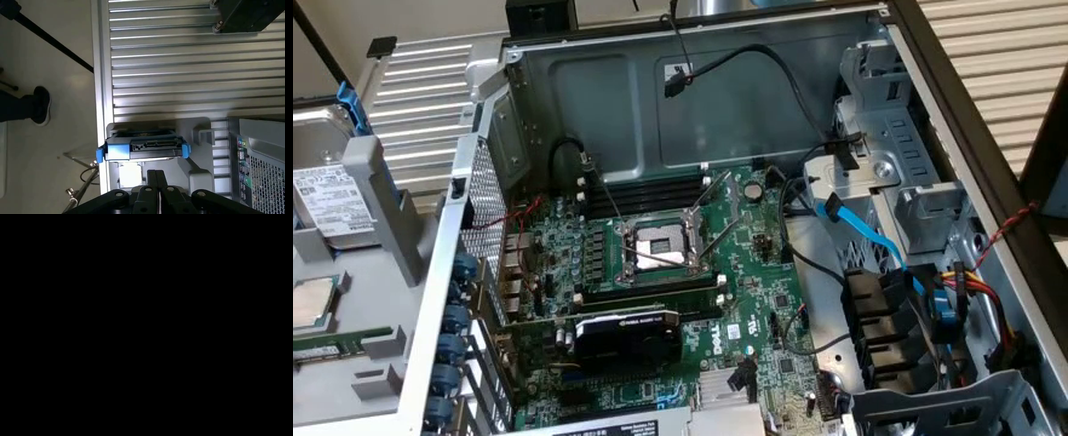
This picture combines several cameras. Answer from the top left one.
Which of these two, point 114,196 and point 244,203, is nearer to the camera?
point 114,196

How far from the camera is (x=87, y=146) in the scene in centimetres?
120.5

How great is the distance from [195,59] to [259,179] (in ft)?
0.82

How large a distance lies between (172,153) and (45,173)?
129.6 cm

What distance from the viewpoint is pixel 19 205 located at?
1.23 metres

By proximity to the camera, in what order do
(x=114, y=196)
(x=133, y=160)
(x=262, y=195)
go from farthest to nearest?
1. (x=262, y=195)
2. (x=133, y=160)
3. (x=114, y=196)

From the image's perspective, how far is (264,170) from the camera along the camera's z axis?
10.73 inches

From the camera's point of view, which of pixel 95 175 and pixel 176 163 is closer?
pixel 176 163

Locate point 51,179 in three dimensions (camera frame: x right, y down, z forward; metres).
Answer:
(-0.637, 0.497, 1.219)

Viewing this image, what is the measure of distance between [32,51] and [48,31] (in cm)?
18.4

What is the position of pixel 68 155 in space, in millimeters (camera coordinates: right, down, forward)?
(-509, 319, 1201)

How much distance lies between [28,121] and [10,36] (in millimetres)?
617

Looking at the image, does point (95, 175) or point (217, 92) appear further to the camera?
point (95, 175)

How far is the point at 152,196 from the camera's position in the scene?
0.10m

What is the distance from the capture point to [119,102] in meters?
0.37

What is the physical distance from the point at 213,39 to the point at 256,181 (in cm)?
28.0

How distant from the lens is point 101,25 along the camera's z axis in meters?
0.37

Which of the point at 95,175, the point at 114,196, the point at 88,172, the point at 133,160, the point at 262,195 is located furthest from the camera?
the point at 88,172

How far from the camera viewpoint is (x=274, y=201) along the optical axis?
254 mm

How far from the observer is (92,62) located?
121.0 cm

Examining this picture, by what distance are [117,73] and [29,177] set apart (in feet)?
4.15

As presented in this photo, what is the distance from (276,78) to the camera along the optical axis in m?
0.37

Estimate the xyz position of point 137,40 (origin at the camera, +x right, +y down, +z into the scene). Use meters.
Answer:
(-0.009, -0.145, 0.370)
